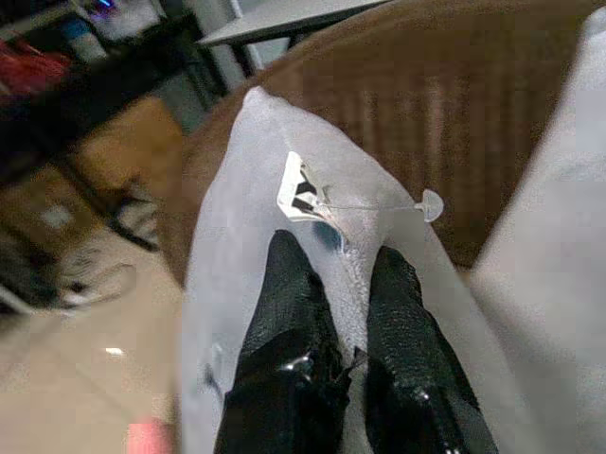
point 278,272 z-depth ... 7.1 centimeters.
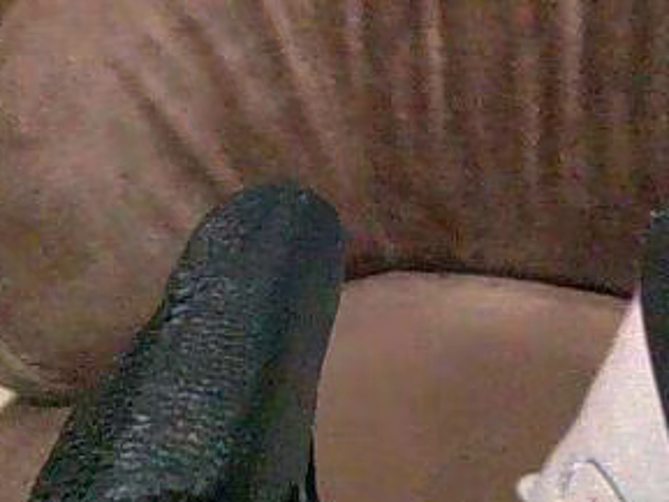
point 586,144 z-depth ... 61.9 centimeters.
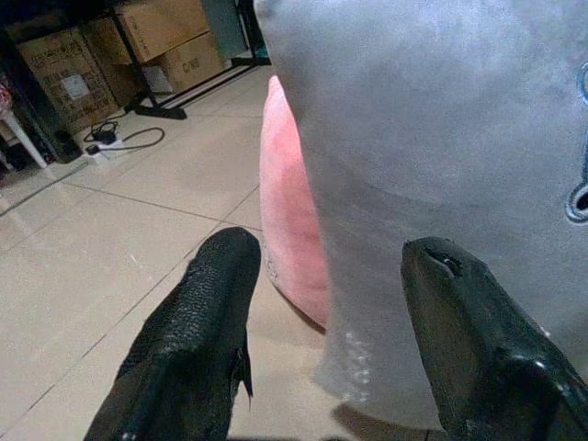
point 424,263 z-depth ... 8.7 centimeters.
